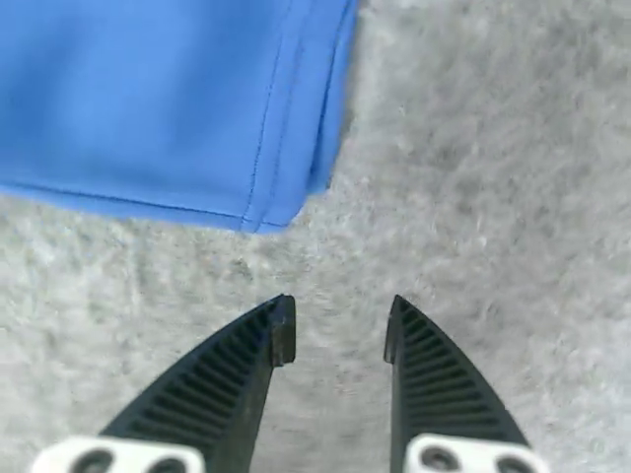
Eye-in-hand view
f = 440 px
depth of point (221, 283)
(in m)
around 0.184 metres
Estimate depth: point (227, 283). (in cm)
around 18.4 centimetres
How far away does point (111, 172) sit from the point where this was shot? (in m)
around 0.157 metres
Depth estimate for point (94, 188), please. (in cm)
around 16.0 centimetres
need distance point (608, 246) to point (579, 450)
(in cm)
around 11.0 centimetres
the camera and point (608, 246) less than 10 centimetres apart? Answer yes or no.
no
